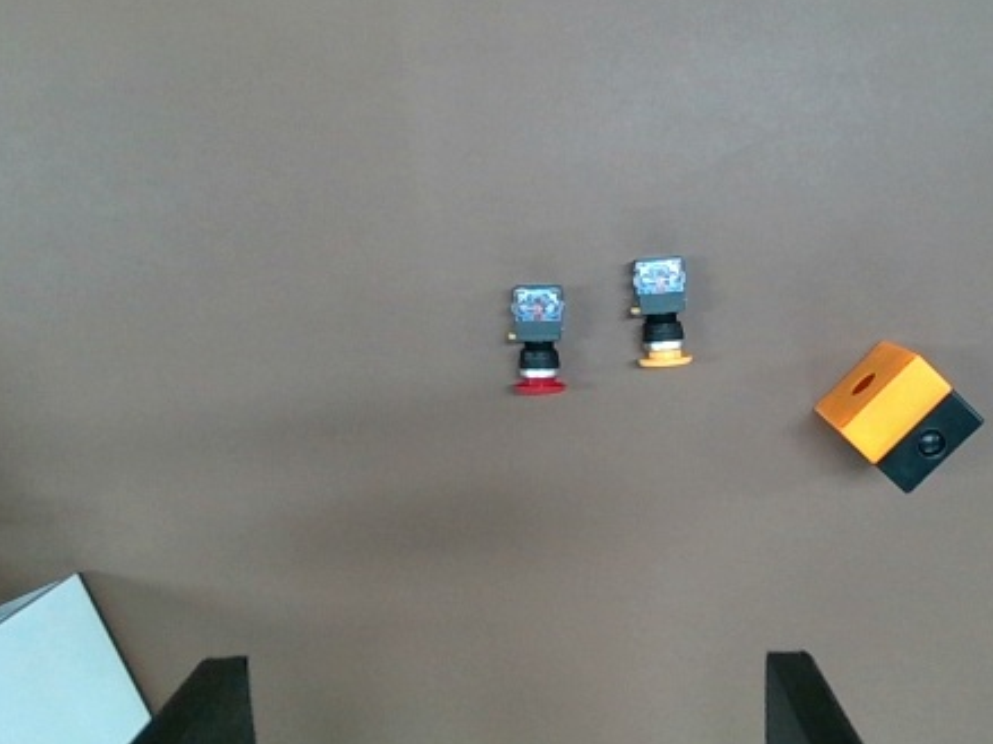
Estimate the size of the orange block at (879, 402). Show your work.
Physical size: about 7.1 cm
Edges: (845, 437), (922, 360)
Size in the image = sqrt((922 - 845)^2 + (437 - 360)^2) = 109 px
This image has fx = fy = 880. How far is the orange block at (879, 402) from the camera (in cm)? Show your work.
Distance = focal length * physical size / size in the image = 880 * 7.1 / 109 = 57.3 cm
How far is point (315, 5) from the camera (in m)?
0.623
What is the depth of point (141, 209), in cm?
64.9
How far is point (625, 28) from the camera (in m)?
0.618
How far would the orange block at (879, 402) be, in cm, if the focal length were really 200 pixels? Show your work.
Distance = focal length * physical size / size in the image = 200 * 7.1 / 109 = 13.0 cm
